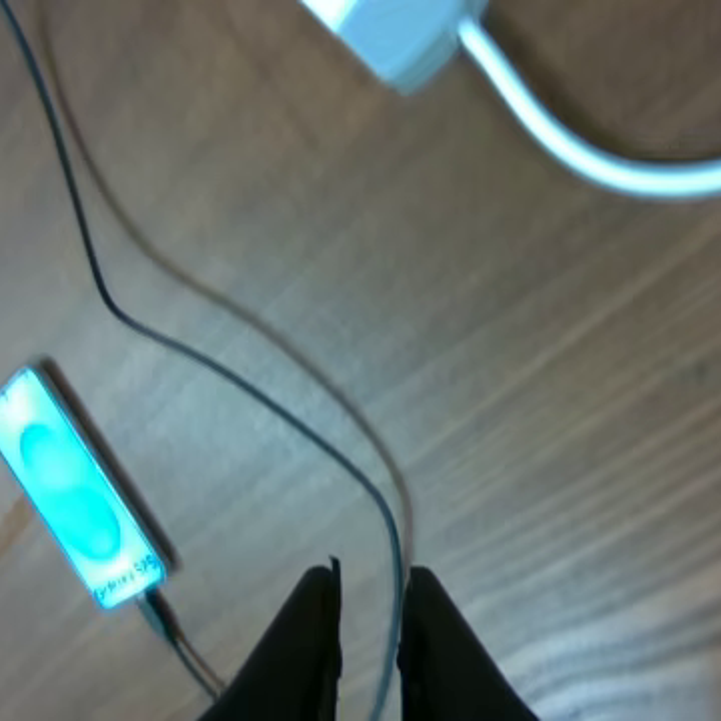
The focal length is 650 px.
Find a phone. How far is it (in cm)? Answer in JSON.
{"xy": [59, 467], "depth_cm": 38.0}
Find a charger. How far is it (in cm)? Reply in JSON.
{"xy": [405, 37], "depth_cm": 22.9}
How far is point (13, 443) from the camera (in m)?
0.39
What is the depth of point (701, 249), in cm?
22.9
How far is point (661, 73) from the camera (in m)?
0.22
